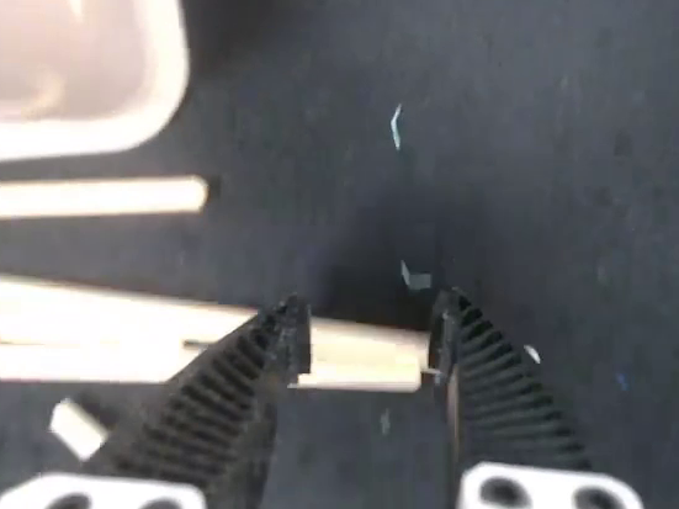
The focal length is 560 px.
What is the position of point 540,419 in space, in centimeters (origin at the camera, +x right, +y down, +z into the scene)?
(3.3, 2.7, 9.1)

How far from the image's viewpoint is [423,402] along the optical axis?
14.1cm

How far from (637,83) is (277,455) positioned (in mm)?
125

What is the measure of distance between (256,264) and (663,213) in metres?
0.098

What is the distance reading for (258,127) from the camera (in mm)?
130

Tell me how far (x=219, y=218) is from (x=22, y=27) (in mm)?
61

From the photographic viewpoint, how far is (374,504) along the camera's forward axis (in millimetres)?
146

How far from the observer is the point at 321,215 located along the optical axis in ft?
0.437

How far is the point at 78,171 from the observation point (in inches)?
5.24

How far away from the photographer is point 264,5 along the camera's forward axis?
0.414ft

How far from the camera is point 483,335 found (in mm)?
110

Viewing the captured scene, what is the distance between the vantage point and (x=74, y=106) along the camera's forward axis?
0.128m

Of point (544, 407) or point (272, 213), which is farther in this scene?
point (272, 213)

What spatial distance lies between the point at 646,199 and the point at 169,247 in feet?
0.375

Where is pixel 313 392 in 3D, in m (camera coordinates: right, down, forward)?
(-0.006, 0.035, 0.141)

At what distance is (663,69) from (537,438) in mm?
92

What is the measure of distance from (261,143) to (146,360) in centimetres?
6.1

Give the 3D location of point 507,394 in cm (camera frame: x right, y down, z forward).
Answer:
(2.9, 2.4, 9.7)

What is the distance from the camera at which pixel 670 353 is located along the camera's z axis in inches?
5.44

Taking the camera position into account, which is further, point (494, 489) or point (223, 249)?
point (223, 249)

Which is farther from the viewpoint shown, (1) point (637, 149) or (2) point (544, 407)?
(1) point (637, 149)
